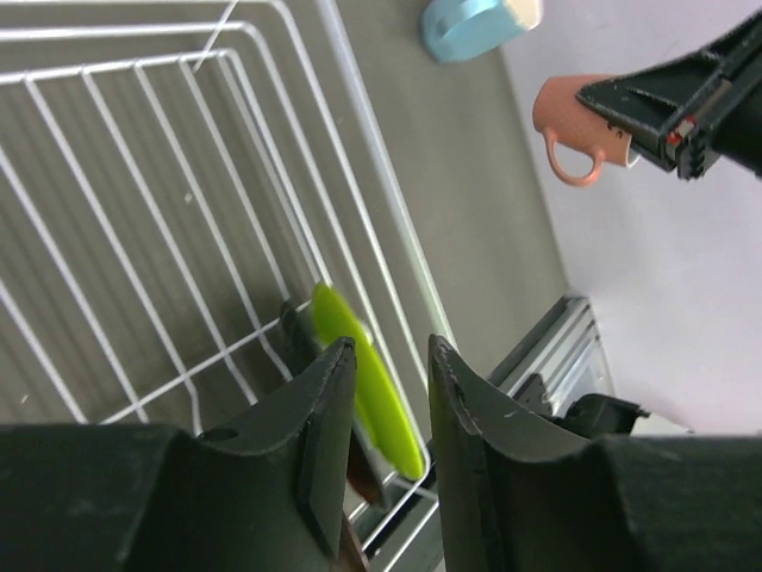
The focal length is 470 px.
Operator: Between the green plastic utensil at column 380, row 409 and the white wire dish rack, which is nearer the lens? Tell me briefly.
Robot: The green plastic utensil, by the look of it.
